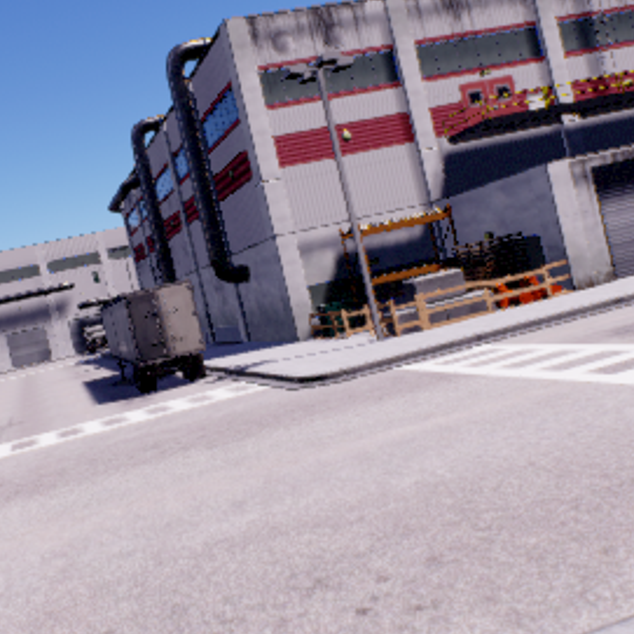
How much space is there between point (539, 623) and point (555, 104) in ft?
123

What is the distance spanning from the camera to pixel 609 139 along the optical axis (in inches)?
1615

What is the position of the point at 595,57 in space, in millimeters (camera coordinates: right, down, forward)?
(13640, -13177, 40902)

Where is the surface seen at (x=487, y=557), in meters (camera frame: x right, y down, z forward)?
(1.55, 2.29, 7.54)

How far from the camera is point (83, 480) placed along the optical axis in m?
14.7

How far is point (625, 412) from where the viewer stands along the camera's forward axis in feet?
39.3

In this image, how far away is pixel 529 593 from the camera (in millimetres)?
6681

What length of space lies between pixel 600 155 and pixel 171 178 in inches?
1089

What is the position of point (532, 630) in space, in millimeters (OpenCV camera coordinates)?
(1563, 2369, 6056)

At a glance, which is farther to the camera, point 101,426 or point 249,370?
point 249,370

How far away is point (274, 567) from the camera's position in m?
8.20

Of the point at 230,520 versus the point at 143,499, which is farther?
the point at 143,499

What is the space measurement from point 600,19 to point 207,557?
40152mm

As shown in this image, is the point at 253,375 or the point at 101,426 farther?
the point at 253,375

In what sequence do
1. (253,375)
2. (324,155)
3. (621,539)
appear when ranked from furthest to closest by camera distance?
(324,155) > (253,375) > (621,539)

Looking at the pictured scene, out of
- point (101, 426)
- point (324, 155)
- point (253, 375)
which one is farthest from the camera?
point (324, 155)

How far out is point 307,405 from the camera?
18.2 meters

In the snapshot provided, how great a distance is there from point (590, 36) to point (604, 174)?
13541 mm

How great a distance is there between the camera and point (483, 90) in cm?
3836

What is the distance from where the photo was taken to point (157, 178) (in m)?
54.0

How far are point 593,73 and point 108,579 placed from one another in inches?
1539

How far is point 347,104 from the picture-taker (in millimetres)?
35696

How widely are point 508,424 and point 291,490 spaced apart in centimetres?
378
